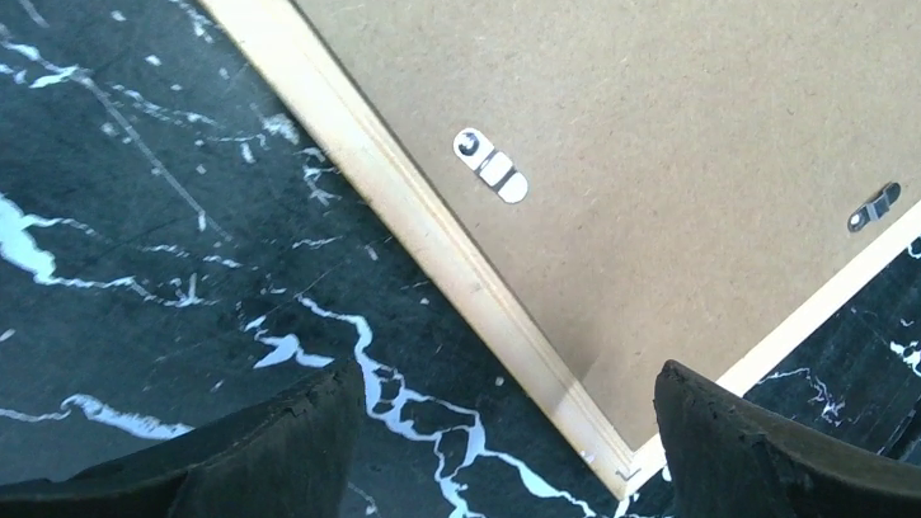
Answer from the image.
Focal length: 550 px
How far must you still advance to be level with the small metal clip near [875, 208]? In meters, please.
Roughly 0.071 m
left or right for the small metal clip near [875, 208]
Right
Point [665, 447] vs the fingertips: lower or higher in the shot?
Lower
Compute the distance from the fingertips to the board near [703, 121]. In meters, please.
Roughly 0.095 m
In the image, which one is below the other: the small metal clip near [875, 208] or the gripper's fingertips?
The gripper's fingertips
